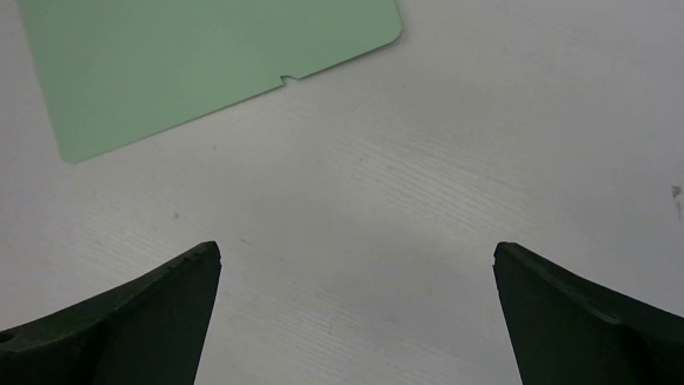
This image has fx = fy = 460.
How much approach distance remains between the fingertips and the green board at (171, 7)? Roughly is fine.
Answer:
292 millimeters
Checking alignment with the green board at (171, 7): does the arm go left or right?
Answer:
left
